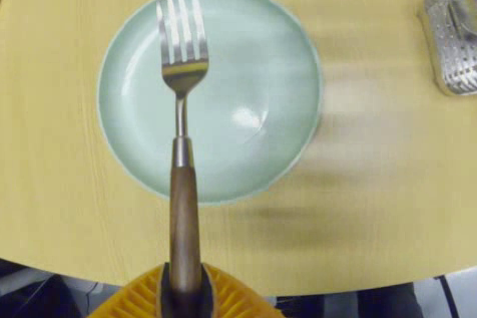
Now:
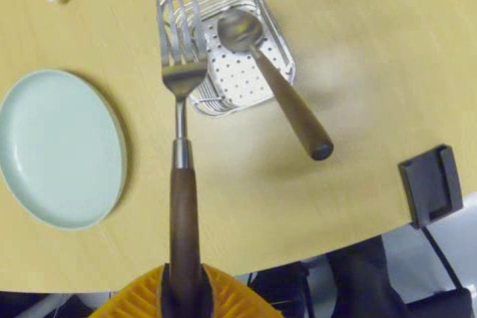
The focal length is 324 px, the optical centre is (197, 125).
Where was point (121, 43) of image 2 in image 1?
out of view
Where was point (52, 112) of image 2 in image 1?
[208, 39]
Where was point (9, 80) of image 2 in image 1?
out of view
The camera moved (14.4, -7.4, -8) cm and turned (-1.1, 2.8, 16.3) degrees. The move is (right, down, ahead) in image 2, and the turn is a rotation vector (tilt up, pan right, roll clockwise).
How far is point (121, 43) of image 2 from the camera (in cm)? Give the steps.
In image 1: out of view, so can't triangulate
Depth by eye ≈ 33.5 cm
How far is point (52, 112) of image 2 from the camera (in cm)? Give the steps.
In image 1: (208, 39)
Lens distortion: too large to triangulate
Depth by eye ≈ 36.0 cm
